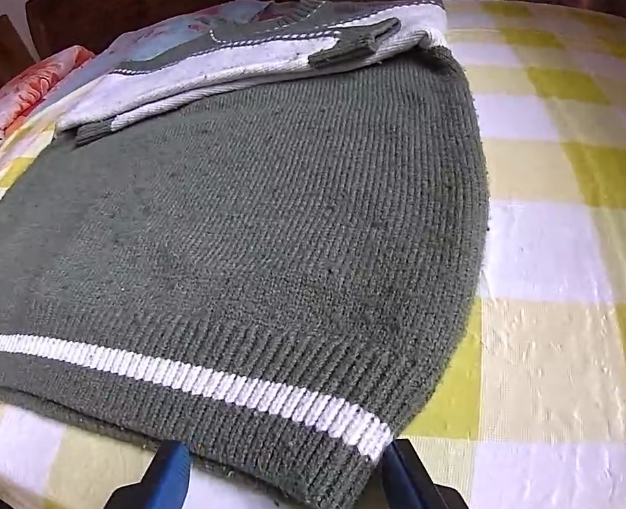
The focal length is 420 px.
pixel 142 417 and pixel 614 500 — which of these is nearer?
pixel 614 500

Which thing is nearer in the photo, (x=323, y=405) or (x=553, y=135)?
(x=323, y=405)

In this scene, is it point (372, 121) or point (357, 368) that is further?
point (372, 121)

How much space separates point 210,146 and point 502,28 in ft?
1.05

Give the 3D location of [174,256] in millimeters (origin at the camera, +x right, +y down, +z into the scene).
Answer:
(-67, 0, 196)

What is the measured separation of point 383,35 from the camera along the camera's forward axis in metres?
0.28

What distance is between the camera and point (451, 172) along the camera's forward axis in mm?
188

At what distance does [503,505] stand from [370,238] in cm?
11.2

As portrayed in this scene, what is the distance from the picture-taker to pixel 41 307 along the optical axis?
8.00 inches

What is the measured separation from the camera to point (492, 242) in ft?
0.55

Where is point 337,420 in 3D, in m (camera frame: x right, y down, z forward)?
(0.008, 0.051, 0.122)

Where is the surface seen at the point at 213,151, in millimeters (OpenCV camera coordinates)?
(-63, -68, 262)

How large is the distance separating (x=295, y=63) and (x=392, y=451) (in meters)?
0.28

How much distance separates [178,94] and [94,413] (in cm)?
27.7

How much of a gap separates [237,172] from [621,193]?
0.689 feet

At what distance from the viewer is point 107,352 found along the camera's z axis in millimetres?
166

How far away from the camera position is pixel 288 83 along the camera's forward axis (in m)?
0.31

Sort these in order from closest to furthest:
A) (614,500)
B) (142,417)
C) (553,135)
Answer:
1. (614,500)
2. (142,417)
3. (553,135)

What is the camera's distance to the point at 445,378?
133 millimetres

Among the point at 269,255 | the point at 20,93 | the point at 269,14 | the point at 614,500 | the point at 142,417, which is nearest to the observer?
the point at 614,500

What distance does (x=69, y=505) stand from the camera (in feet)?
0.43

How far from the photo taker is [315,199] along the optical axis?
199 millimetres

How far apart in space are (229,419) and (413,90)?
22.4 centimetres
